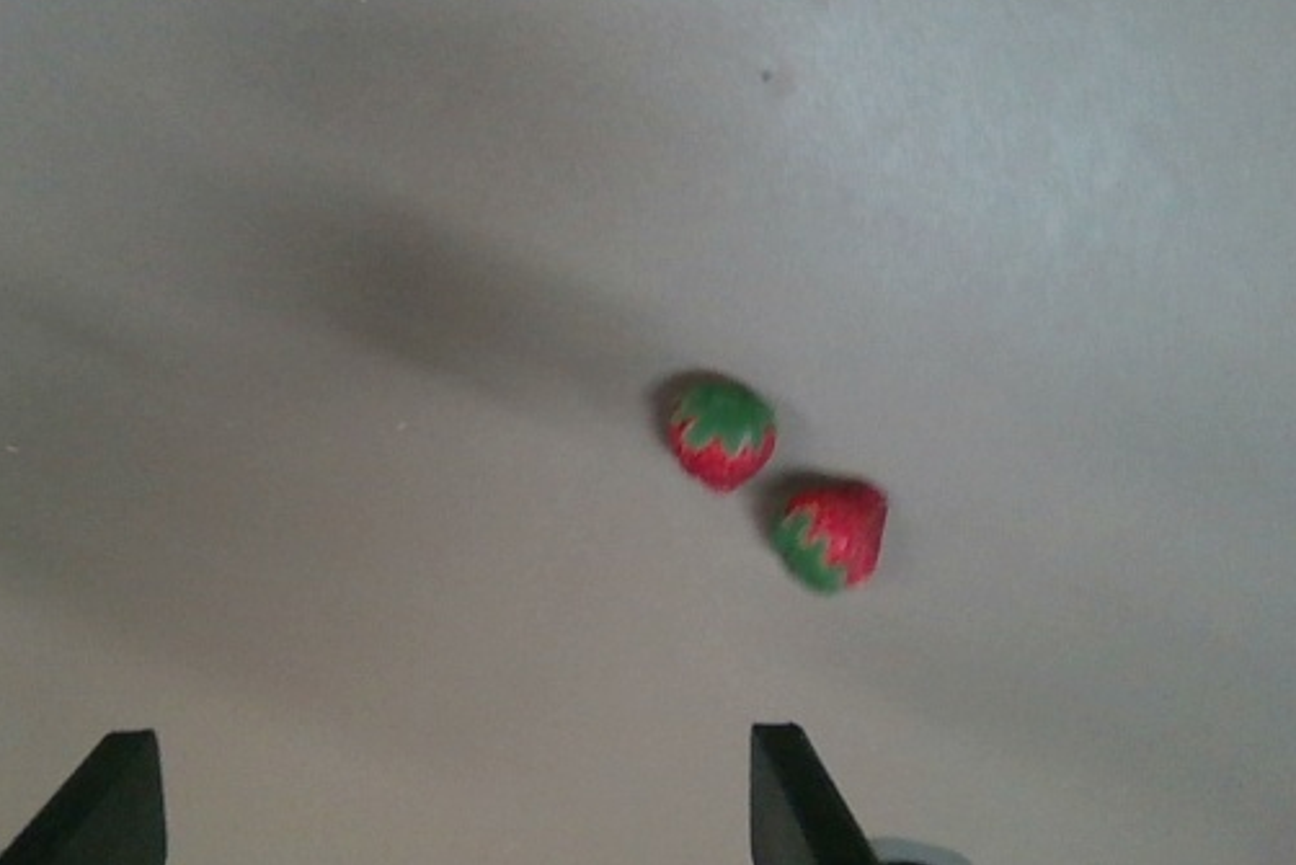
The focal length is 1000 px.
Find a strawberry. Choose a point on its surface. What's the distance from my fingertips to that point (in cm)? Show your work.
Where the fingertips would meet: pixel (456, 742), depth ≈ 16.4 cm
Strawberry: pixel (718, 427), depth ≈ 29.0 cm
Ahead = object depth - fingertip depth = 29.0 - 16.4 = 12.6 cm
Right of the fingertips ≈ 6.8 cm
Down from the fingertips ≈ -4.6 cm
Total distance = √(ahead² + right² + down²) = √(12.6² + 6.8² + (-4.6)²) = 15.0 cm
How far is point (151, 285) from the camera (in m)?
0.320
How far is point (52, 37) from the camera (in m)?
0.298
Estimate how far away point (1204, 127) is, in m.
0.264
